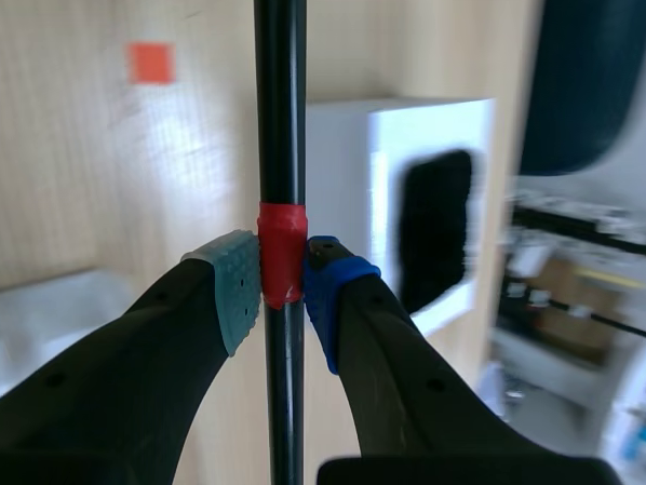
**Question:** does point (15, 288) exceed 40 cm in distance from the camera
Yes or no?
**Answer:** no

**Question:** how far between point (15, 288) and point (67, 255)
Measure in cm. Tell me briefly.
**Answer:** It's about 2.6 cm.

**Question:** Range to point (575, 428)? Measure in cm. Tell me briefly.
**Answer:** Close to 183.4 cm.

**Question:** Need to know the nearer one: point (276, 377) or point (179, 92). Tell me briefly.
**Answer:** Looks like point (276, 377).

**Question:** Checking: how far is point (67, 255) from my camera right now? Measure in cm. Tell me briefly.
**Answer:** Roughly 20.3 cm.

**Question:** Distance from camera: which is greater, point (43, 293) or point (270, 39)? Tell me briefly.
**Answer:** The farther one is point (43, 293).

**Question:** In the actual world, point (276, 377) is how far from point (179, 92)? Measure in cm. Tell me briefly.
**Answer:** Straight line: 15.9 cm.

